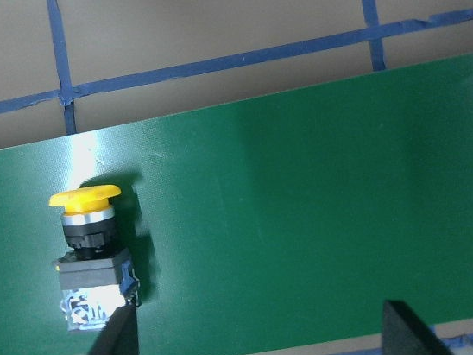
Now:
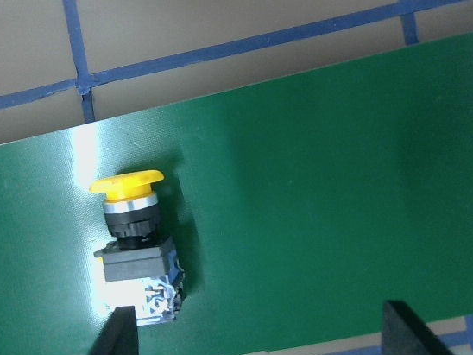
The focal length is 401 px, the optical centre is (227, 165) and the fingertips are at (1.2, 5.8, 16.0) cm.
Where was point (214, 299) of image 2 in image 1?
[167, 307]
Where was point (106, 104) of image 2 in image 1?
[87, 115]
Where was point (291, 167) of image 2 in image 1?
[246, 186]
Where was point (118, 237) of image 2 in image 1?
[75, 247]
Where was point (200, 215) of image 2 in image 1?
[156, 228]
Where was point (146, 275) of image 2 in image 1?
[98, 284]
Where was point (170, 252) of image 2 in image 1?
[123, 263]
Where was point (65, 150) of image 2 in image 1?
[34, 162]
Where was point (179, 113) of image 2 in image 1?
[144, 131]
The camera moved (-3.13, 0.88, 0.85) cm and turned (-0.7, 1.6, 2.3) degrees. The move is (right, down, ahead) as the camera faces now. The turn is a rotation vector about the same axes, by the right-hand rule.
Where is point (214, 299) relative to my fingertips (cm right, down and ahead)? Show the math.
Same point in image 1: (167, 307)
Lens distortion: small
With the camera's turn undone = (167, 307) rotated by (0.7, -1.6, -2.3) degrees = (161, 305)
Parallax in x = 161 - 214 = -53 px
Pixels from centre = 161 - 227 = -66 px
Depth = (focal length * move right - pixels from centre * move ahead) / parallax = (401 * (-3.13) - (-66) * 0.85) / (-53) = (-1255.13 - (-56.1)) / (-53) = -1199.03 / (-53) = 22.6 cm
Right of the camera = (x - centre x) * depth / focal length = (214 - 227) * 22.6 / 401 = -0.7 cm
Down from the camera = (y - centre y) * depth / focal length = (299 - 165) * 22.6 / 401 = 7.6 cm
Offset = (right, down, depth) - fingertips = (-0.7, 7.6, 22.6) - (1.2, 5.8, 16.0) = (-1.9, 1.8, 6.6) cm
Would the fingertips close on that exact spot? no
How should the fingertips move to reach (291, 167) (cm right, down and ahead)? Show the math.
Same point in image 1: (246, 186)
Lens distortion: small
With the camera's turn undone = (246, 186) rotated by (0.7, -1.6, -2.3) degrees = (236, 181)
Parallax in x = 236 - 291 = -55 px
Pixels from centre = 236 - 227 = 9 px
Depth = (focal length * move right - pixels from centre * move ahead) / parallax = (401 * (-3.13) - 9 * 0.85) / (-55) = (-1255.13 - 7.65) / (-55) = -1262.78 / (-55) = 23.0 cm
Right of the camera = (x - centre x) * depth / focal length = (291 - 227) * 23.0 / 401 = 3.7 cm
Down from the camera = (y - centre y) * depth / focal length = (167 - 165) * 23.0 / 401 = 0.1 cm
Offset = (right, down, depth) - fingertips = (3.7, 0.1, 23.0) - (1.2, 5.8, 16.0) = (2.5, -5.7, 7.0) cm
Would the fingertips close on that exact spot? no
